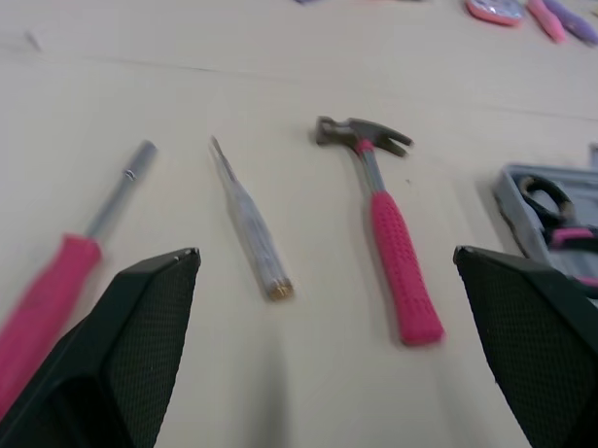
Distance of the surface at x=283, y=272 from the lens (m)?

I'd estimate 0.197 m.

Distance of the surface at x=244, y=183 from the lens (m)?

I'd estimate 0.231 m.

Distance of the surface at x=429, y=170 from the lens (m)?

I'd estimate 0.270 m.

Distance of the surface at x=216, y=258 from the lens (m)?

I'd estimate 0.196 m.

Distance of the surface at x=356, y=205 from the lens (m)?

I'd estimate 0.236 m.

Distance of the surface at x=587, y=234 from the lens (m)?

I'd estimate 0.233 m.

